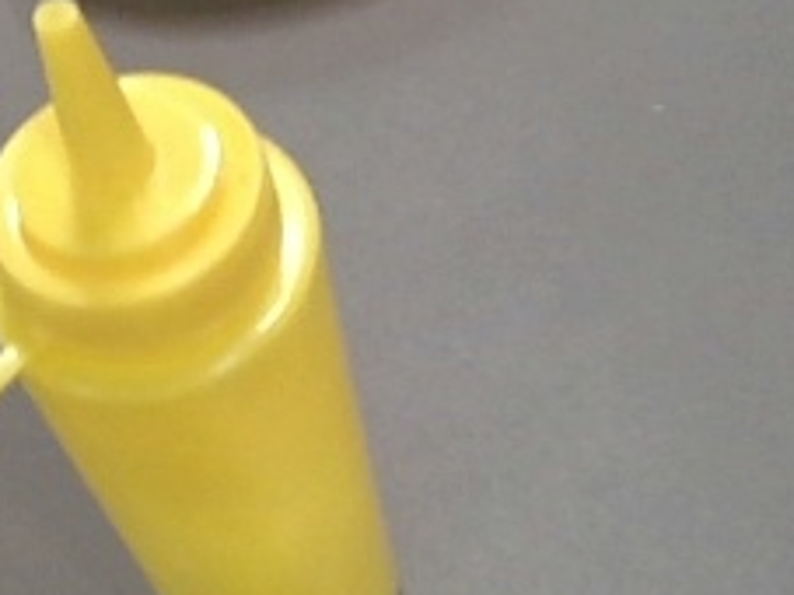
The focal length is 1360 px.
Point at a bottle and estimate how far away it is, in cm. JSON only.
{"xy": [155, 285], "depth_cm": 16.5}
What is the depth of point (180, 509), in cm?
20.0
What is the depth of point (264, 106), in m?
0.381
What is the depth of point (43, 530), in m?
0.312
